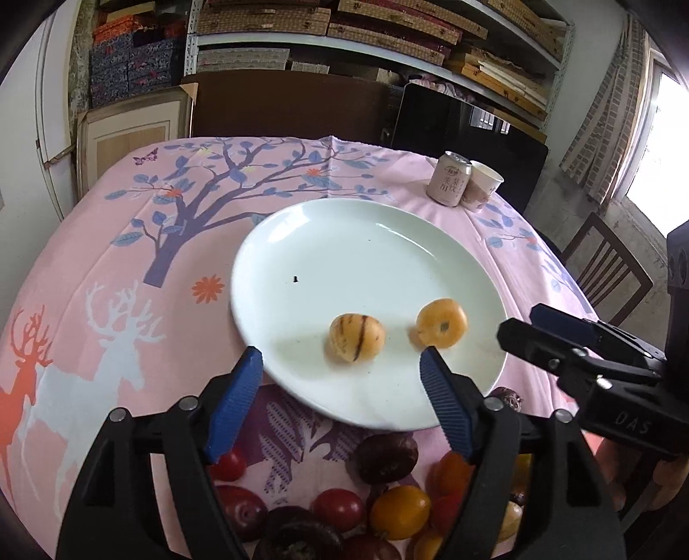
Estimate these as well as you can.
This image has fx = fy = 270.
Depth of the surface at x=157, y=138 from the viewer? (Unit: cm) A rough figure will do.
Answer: 78
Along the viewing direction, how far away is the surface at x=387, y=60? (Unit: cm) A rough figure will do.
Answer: 87
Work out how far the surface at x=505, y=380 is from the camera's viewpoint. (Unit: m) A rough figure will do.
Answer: 0.21
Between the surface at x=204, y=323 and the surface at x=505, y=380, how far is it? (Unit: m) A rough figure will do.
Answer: 0.28
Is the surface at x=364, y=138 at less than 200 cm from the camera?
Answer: Yes.
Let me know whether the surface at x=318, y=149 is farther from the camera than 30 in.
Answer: No.
